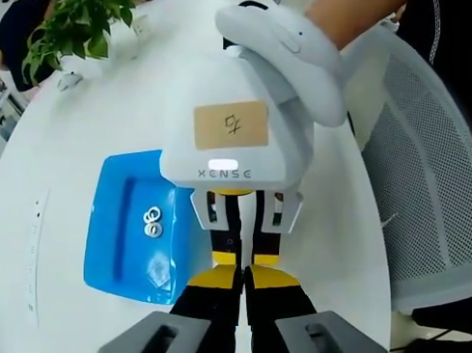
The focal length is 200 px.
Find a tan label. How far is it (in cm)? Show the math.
Location: (228, 124)
Opposite edges: (195, 127), (266, 123)
Apparent size = √((266 - 195)² + (127 - 123)²) = 71 px
Actual size ≈ 2.5 cm
Depth = focal length · actual size / apparent size = 200 · 2.5 / 71 = 7.0 cm
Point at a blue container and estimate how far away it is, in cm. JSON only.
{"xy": [131, 264], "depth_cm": 21.0}
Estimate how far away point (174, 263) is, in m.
0.167
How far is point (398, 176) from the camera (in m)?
0.245
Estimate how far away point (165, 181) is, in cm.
26.3
